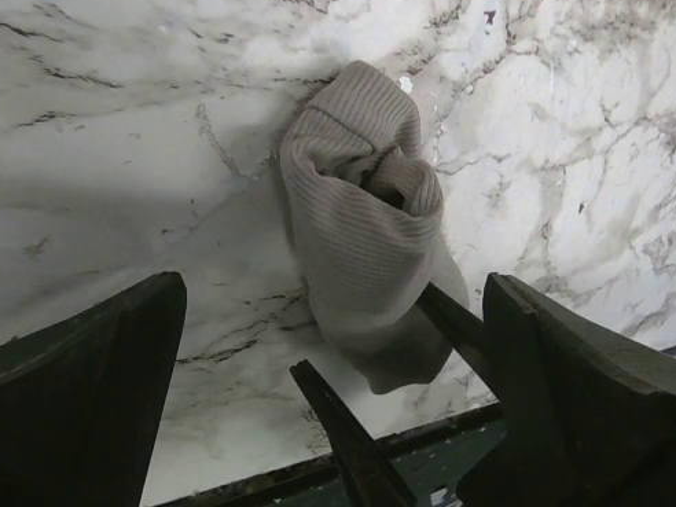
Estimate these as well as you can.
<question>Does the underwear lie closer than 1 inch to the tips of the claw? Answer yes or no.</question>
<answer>Yes</answer>
